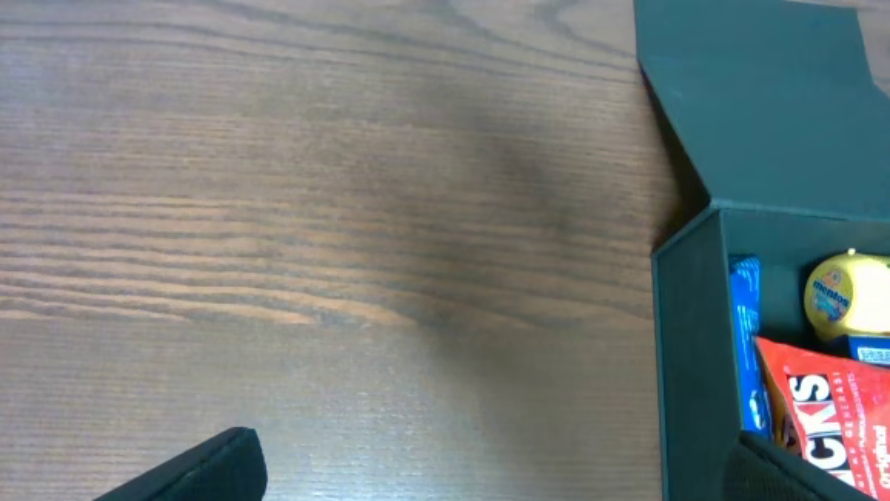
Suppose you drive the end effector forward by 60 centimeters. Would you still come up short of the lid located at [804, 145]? No
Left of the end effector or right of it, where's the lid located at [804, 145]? That's right.
